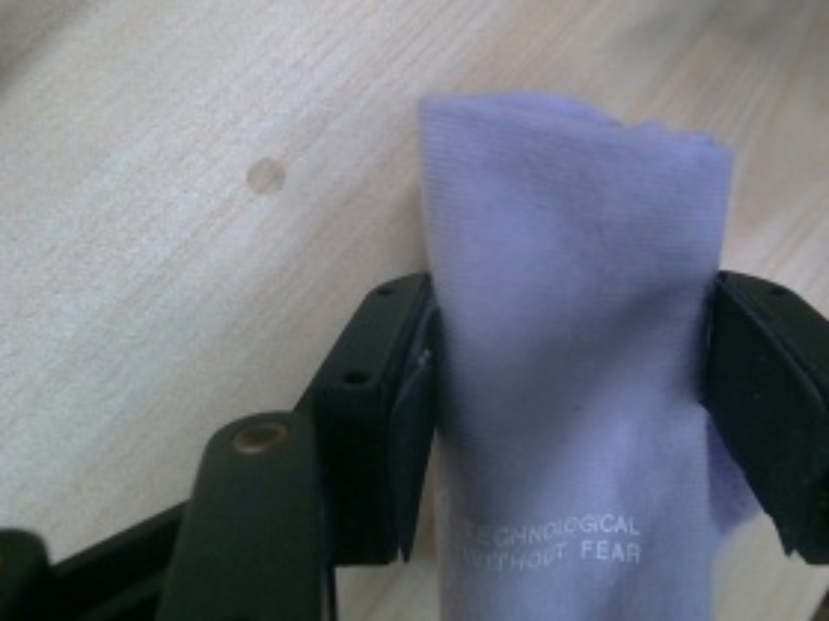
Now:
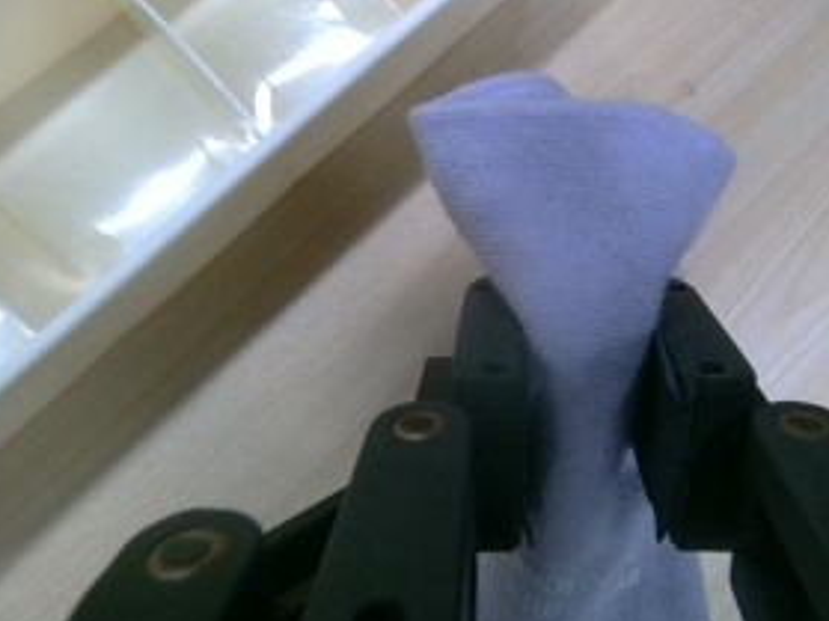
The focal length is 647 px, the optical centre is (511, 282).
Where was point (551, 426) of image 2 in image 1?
moved
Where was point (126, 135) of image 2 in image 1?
out of view
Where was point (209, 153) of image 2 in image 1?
out of view
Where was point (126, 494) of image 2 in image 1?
out of view
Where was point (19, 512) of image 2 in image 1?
out of view
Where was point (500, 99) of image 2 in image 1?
moved
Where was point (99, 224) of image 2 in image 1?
out of view
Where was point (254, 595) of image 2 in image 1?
on the gripper
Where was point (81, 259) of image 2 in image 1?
out of view
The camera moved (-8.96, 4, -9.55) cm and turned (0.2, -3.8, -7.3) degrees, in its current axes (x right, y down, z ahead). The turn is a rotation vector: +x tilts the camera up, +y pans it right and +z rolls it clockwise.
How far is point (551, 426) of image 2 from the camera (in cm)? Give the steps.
Same point in image 1: it moved, so can't triangulate
Depth by eye ≈ 9.1 cm
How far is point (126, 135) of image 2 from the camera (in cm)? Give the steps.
Same point in image 1: out of view, so can't triangulate
Depth by eye ≈ 16.5 cm
